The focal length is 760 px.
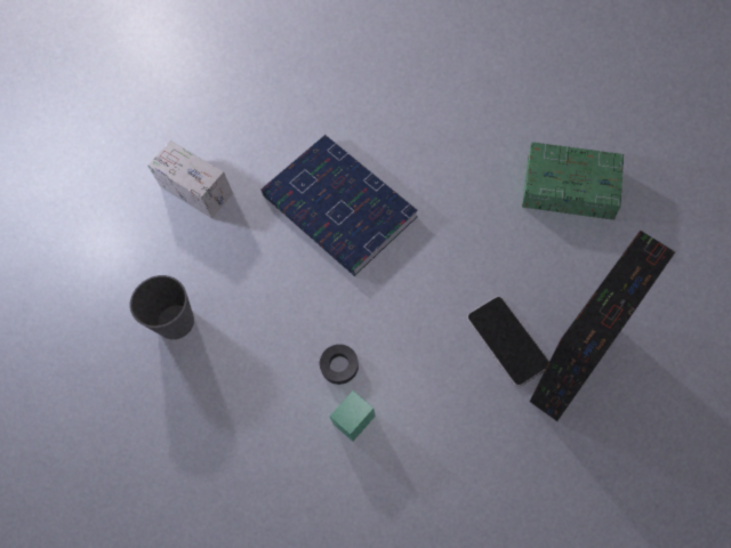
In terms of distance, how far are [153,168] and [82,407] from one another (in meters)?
0.422

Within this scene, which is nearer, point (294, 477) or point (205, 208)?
point (294, 477)

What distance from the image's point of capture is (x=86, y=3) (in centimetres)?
164.0

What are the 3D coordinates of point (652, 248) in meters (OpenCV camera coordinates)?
(0.381, -0.034, 0.994)

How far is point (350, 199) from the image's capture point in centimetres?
137.6

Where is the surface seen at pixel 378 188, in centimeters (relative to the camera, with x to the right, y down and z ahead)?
(2.4, -15.4, 138.2)

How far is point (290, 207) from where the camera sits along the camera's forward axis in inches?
54.22

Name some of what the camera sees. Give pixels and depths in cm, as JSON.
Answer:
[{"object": "box", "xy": [600, 323], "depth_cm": 95.6}, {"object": "block", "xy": [352, 416], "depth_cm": 118.4}, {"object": "phone", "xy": [508, 341], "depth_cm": 126.3}]

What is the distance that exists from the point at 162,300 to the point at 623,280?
2.480ft

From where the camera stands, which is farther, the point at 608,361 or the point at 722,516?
the point at 608,361

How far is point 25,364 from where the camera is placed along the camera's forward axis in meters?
1.312

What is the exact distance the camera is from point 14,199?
1449 mm

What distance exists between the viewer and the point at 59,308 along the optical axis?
4.431 feet

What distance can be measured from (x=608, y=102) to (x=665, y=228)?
288 millimetres

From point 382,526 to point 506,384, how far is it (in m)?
0.300

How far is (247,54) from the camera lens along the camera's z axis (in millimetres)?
1559

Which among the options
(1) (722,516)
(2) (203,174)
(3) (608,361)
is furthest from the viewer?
(2) (203,174)

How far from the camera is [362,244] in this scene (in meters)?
1.337
